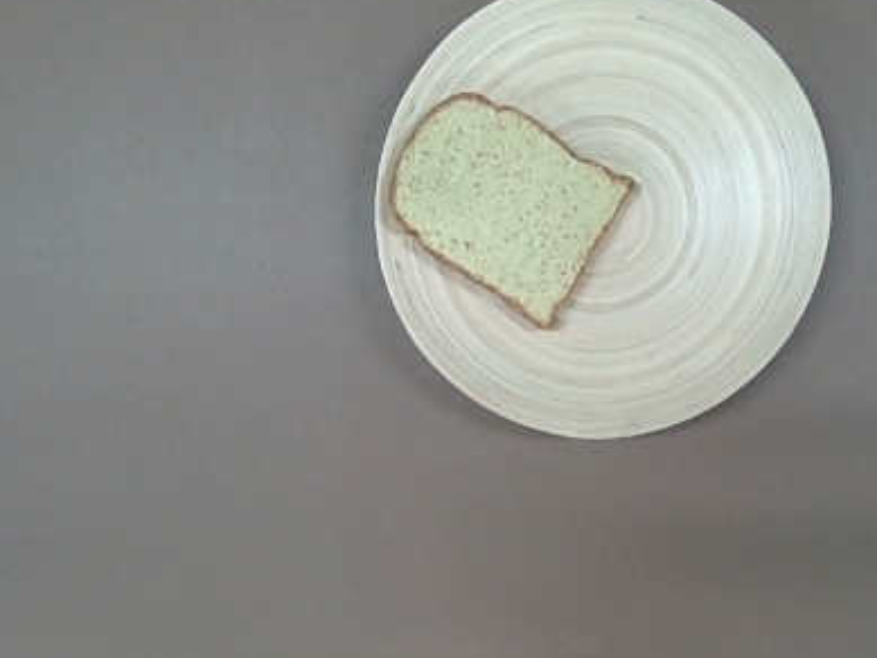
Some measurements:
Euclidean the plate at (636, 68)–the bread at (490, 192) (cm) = 13.1
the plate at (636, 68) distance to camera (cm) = 58.8
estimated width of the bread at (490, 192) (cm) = 14.2
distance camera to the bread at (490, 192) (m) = 0.580
